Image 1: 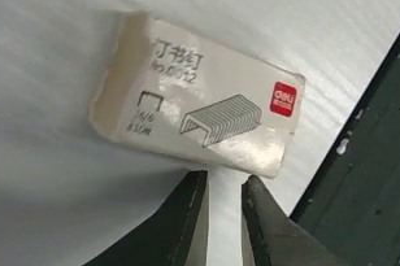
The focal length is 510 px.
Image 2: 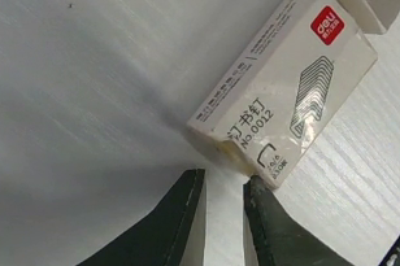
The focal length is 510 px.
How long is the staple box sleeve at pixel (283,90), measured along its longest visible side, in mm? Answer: 52
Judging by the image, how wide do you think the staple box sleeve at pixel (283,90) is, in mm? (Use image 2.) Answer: 32
